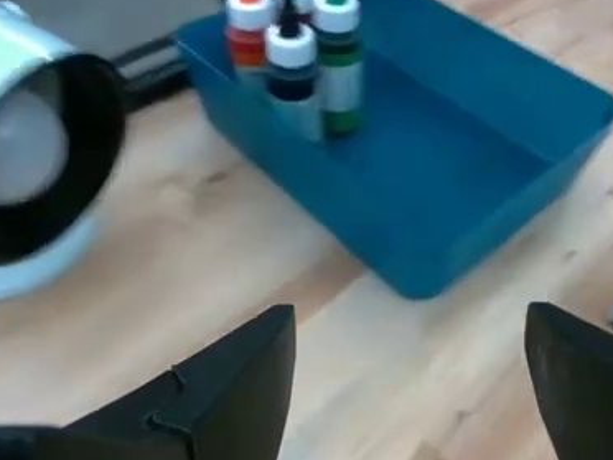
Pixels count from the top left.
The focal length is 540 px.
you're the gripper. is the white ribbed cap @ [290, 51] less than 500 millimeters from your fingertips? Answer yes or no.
Yes.
